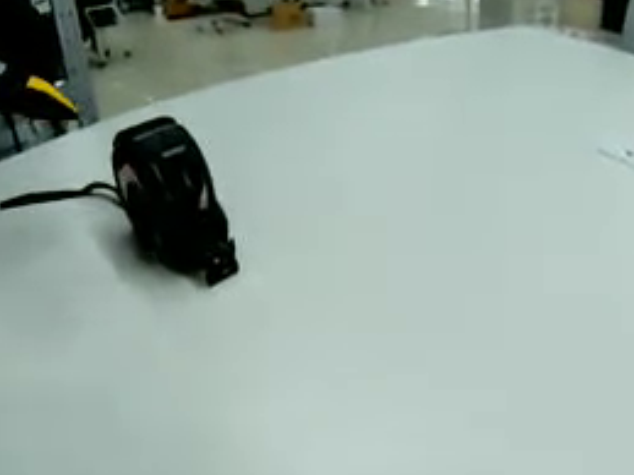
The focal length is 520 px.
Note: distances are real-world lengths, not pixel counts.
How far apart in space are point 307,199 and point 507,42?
0.630m

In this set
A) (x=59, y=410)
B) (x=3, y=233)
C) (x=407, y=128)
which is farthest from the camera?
(x=407, y=128)

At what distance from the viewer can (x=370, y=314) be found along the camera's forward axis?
0.936ft

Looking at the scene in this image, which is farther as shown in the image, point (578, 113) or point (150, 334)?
point (578, 113)

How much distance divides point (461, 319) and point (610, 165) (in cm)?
26.6

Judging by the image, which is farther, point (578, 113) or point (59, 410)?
point (578, 113)

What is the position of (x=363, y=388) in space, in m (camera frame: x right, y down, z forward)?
(0.023, 0.071, 0.239)

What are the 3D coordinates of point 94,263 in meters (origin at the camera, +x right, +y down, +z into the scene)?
(-0.160, 0.018, 0.350)

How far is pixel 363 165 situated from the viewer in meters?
0.444

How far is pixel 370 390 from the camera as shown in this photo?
23.7 cm

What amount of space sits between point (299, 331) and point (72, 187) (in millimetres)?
308

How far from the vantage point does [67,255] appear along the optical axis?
36.0 centimetres

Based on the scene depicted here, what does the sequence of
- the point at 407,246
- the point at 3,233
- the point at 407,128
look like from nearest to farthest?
the point at 407,246
the point at 3,233
the point at 407,128

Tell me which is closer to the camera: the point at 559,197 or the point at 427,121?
the point at 559,197

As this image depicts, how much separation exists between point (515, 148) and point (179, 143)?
309mm

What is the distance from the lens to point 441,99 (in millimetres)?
580

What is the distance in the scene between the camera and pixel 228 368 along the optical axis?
0.256 m

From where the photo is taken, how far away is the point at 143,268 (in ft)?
1.118

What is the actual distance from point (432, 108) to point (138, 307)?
0.392 metres

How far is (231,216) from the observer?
38.8cm

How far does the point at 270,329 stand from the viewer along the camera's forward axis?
281 mm

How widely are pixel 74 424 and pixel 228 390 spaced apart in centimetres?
8.2

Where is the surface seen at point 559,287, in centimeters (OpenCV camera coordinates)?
(14.5, 2.9, 28.6)
